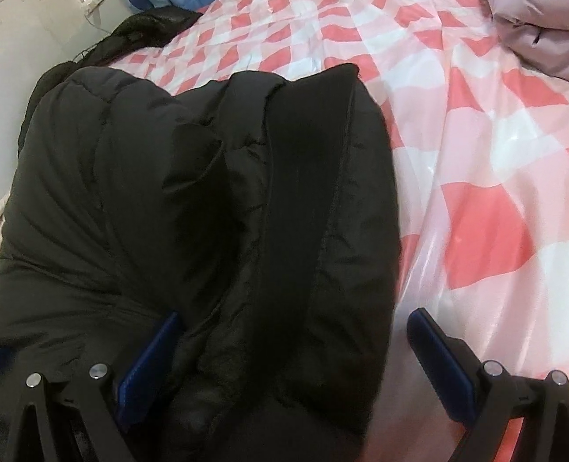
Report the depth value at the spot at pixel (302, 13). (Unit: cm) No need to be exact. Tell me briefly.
The spot at pixel (302, 13) has a depth from the camera of 41 centimetres.
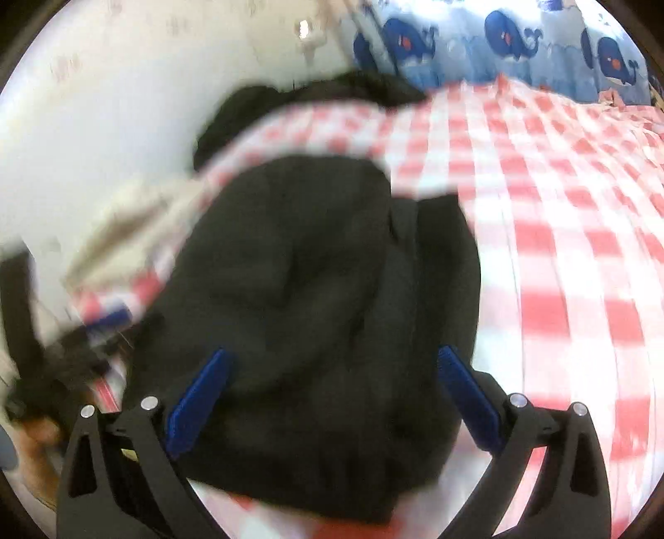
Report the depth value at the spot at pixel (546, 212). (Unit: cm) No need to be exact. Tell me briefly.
The spot at pixel (546, 212) has a depth from the camera of 25 centimetres.
